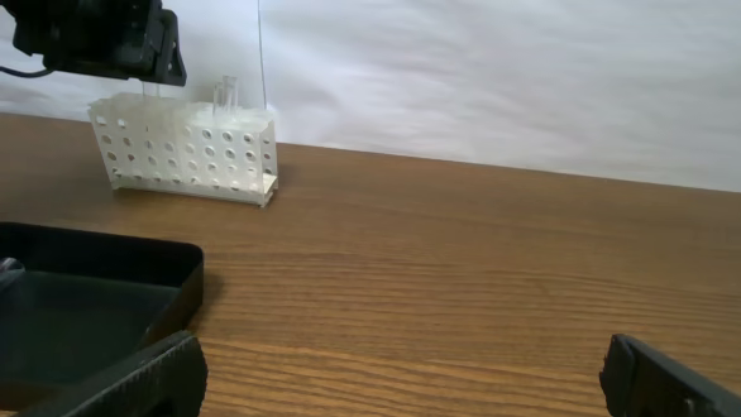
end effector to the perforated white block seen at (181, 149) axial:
36cm.
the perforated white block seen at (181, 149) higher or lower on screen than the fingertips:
Higher.
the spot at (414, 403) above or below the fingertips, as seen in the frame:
Below.
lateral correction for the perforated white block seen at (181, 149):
Left.
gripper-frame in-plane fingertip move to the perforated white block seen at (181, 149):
Left 25cm and down 6cm.
